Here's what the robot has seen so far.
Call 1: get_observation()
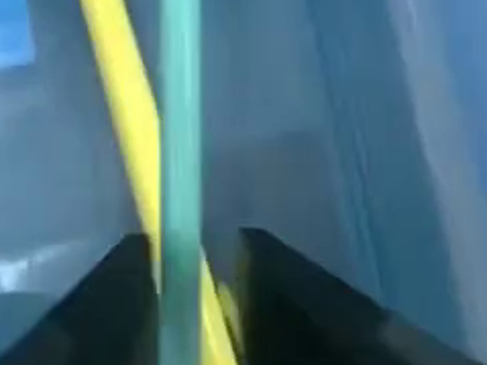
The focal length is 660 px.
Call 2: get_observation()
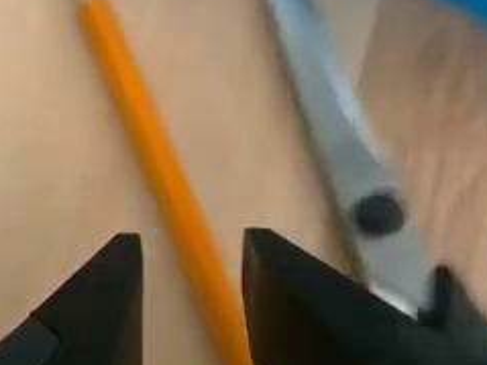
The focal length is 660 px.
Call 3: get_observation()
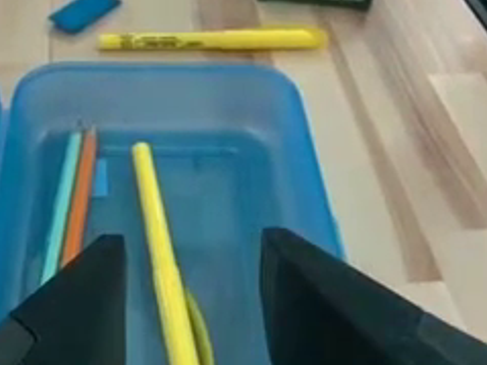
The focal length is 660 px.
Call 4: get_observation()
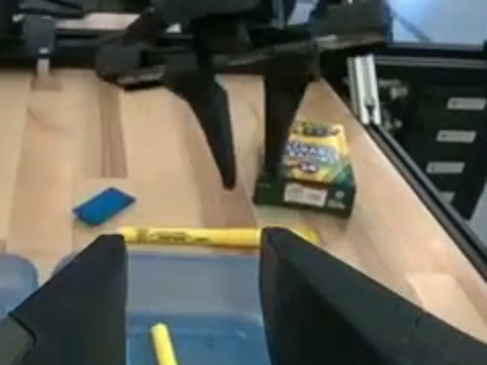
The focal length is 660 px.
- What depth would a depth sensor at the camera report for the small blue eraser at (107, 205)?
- Approx. 18.7 inches.
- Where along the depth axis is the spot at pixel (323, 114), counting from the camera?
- Approx. 26.5 inches.
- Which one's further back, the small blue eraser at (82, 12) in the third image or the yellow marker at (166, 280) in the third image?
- The small blue eraser.
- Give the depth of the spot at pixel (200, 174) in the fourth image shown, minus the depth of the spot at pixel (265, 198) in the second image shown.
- 15.2 inches.
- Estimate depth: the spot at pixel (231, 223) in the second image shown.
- Approx. 5.9 inches.
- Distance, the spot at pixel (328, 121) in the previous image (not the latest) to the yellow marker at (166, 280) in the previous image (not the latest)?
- Approx. 5.6 inches.
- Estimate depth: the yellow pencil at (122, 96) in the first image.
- Approx. 5.1 inches.
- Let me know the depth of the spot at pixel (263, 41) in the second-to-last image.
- Approx. 15.9 inches.
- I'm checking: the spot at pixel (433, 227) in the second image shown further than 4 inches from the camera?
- Yes.
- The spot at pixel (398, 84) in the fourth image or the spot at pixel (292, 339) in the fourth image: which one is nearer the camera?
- The spot at pixel (292, 339) in the fourth image.
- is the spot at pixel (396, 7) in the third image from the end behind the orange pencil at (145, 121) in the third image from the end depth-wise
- Yes.
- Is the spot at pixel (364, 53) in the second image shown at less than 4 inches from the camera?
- No.
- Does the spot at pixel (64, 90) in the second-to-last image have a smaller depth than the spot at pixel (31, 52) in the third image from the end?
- No.
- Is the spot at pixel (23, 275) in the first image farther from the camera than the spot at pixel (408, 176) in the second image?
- No.
